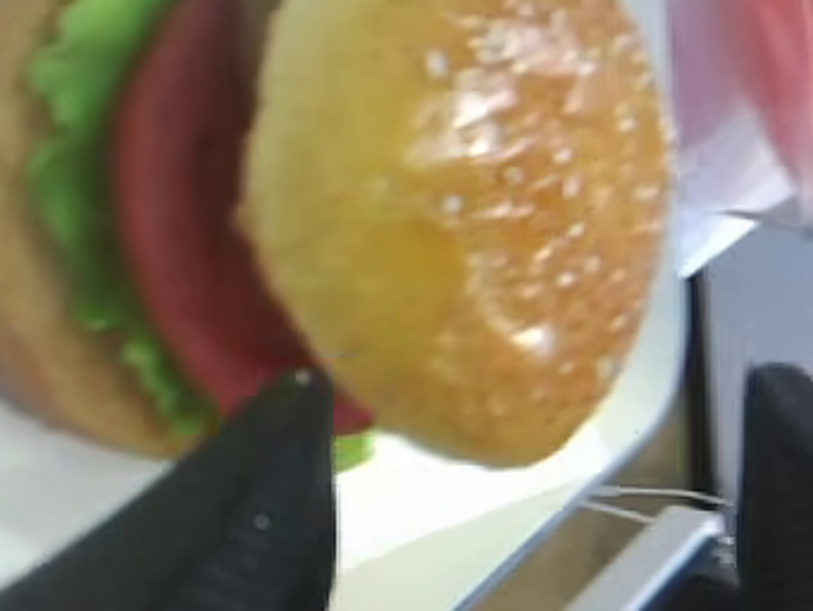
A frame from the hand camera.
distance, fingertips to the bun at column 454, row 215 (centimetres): 4
